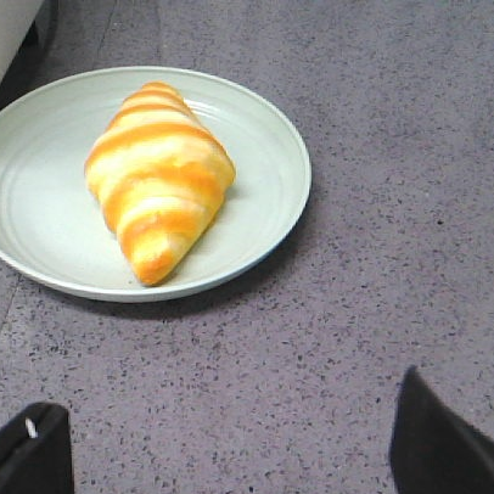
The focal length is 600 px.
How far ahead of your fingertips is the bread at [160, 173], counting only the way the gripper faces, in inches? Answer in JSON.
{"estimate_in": 8.4}
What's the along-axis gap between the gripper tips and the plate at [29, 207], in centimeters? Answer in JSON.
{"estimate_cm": 24.2}
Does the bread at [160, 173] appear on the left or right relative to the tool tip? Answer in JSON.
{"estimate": "left"}
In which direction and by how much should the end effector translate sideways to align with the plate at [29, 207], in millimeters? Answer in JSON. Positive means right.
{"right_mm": -113}
